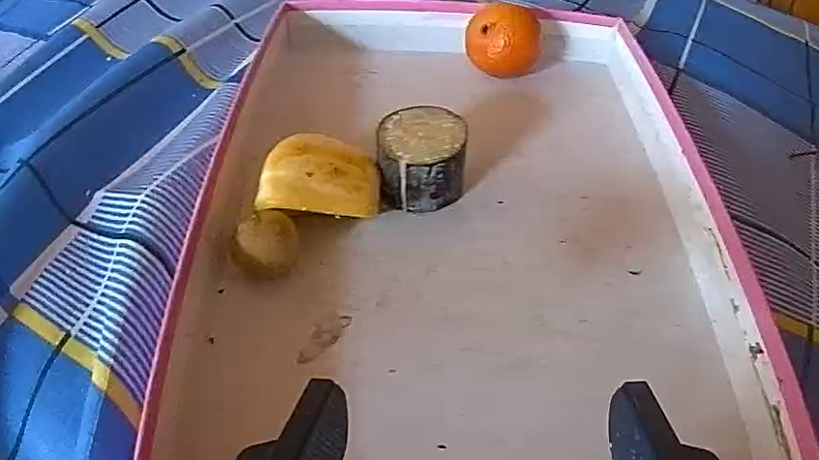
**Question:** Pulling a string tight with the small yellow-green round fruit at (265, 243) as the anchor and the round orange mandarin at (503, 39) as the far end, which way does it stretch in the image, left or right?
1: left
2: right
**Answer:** 2

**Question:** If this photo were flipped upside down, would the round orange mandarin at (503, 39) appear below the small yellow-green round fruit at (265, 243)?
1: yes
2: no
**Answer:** 1

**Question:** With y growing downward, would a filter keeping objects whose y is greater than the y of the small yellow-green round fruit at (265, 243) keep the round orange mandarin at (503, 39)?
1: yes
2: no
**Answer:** 2

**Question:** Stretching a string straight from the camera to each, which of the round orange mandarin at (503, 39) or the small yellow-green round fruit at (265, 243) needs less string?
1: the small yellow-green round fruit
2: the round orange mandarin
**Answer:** 1

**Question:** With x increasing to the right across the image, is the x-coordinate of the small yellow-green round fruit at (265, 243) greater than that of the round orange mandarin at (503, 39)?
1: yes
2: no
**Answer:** 2

